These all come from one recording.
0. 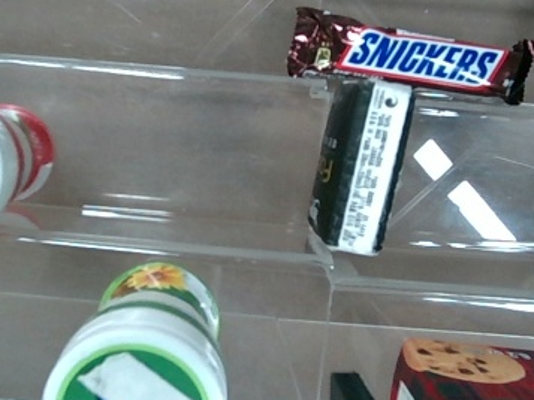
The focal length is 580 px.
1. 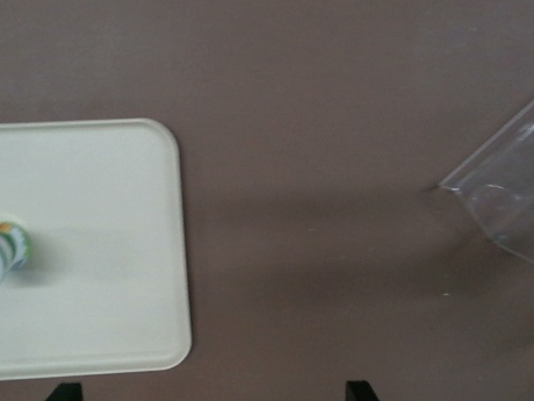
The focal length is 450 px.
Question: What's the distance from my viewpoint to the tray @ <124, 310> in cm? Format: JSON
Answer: {"estimate_cm": 46.7}

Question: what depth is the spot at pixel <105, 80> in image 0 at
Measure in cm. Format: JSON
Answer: {"estimate_cm": 37.4}

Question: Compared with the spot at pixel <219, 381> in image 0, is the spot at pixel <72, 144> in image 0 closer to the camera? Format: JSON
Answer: {"estimate": false}

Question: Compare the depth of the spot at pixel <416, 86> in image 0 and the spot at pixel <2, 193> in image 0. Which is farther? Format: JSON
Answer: {"estimate": "spot at pixel <416, 86> in image 0"}

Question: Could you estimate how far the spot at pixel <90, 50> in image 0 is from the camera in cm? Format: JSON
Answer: {"estimate_cm": 37.0}

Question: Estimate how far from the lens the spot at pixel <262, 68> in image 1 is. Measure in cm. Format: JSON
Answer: {"estimate_cm": 44.2}

